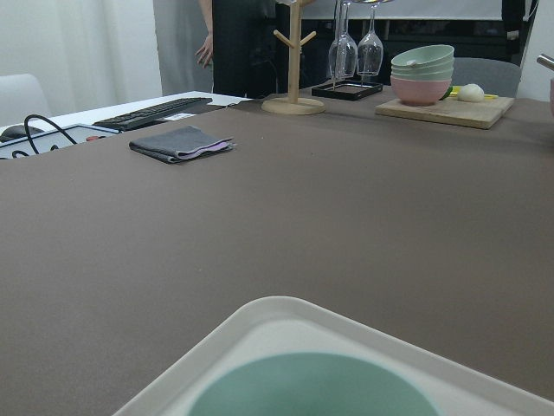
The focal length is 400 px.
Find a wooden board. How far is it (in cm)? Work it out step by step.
Location: (481, 114)
Endpoints: (381, 114), (504, 112)
Size in the image = sqrt((504 - 381)^2 + (114 - 112)^2) = 123 px
True size: about 26.3 cm
Distance = focal length * true size / size in the image = 400 * 26.3 / 123 = 85.5 cm
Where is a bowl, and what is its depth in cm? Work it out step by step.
Location: (414, 93)
Endpoints: (393, 90), (444, 92)
Size in the image = sqrt((444 - 393)^2 + (92 - 90)^2) = 51 px
True size: about 10.9 cm
Distance = focal length * true size / size in the image = 400 * 10.9 / 51 = 85.5 cm
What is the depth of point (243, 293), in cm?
30.9
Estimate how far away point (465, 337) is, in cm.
26.7
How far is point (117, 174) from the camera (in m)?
0.538
